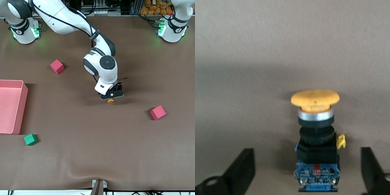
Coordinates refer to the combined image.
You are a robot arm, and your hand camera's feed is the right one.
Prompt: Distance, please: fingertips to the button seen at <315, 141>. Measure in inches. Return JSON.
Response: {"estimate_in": 0.6}

